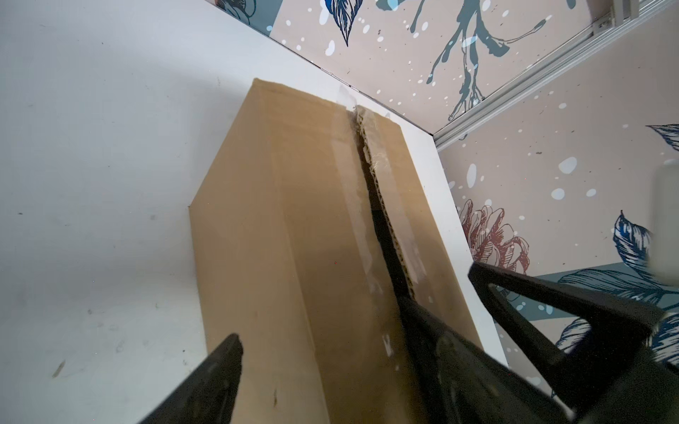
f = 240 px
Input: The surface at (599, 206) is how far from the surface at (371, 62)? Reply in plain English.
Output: The surface at (371, 62) and the surface at (599, 206) are 54.4cm apart.
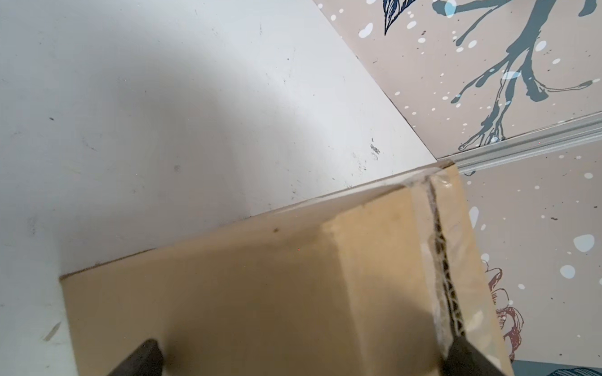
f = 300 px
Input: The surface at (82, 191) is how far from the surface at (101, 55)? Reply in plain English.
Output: The surface at (101, 55) and the surface at (82, 191) are 8.4cm apart.
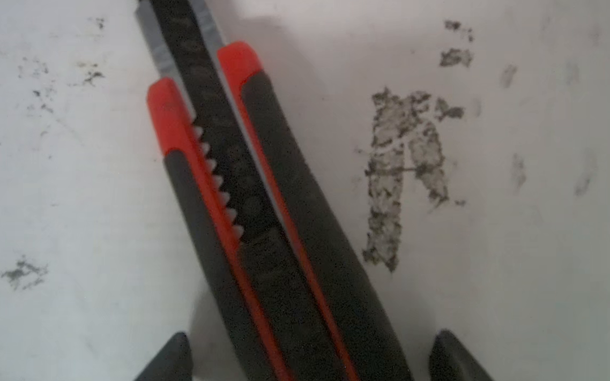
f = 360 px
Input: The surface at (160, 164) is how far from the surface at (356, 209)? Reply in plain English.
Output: The surface at (356, 209) and the surface at (160, 164) are 5.5cm apart.
